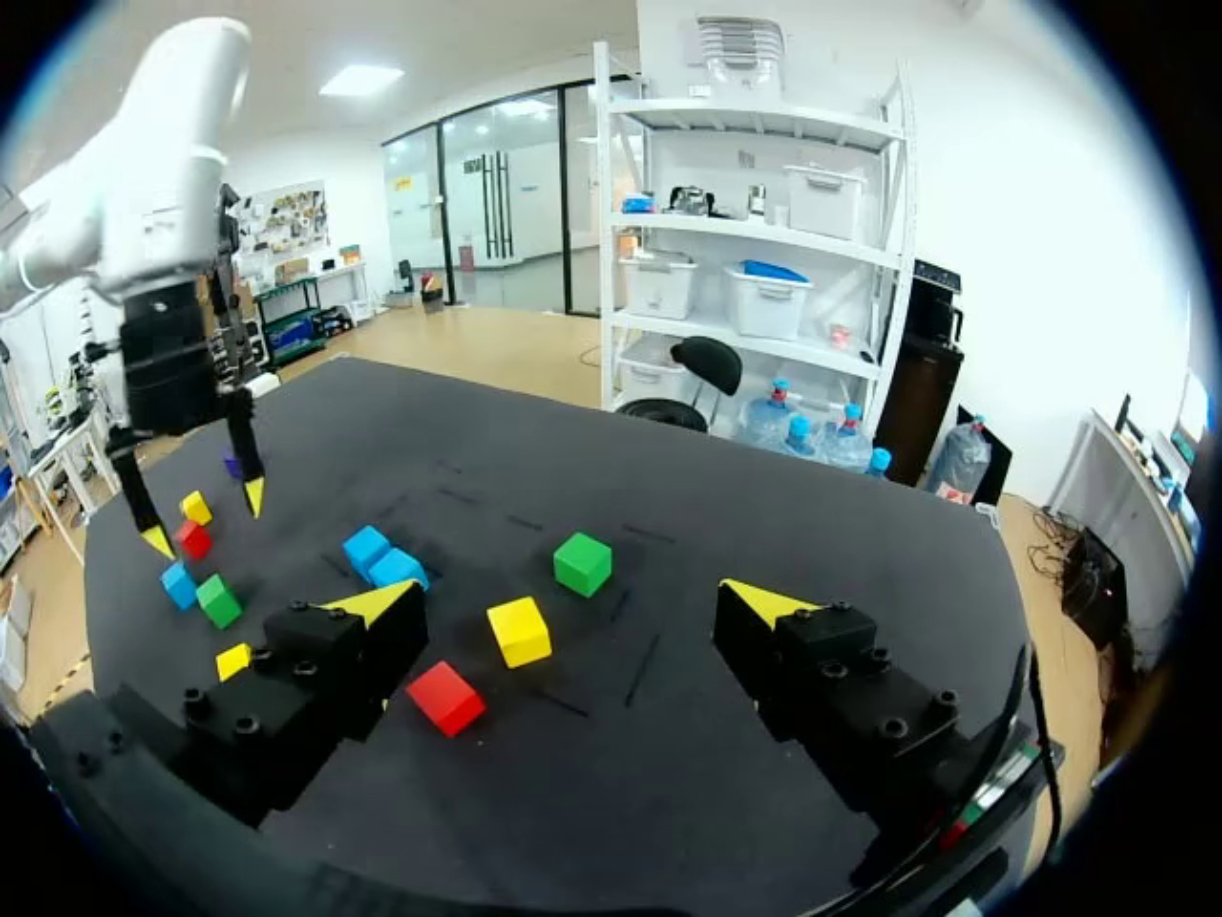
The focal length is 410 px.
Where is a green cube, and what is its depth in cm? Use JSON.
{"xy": [583, 558], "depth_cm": 26.9}
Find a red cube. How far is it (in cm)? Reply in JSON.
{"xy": [440, 692], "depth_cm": 18.1}
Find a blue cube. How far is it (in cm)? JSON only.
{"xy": [367, 545], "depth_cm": 27.4}
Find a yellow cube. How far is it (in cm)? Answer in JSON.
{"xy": [520, 629], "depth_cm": 22.0}
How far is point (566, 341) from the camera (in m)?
3.032
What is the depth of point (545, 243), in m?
3.339
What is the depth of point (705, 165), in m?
1.441
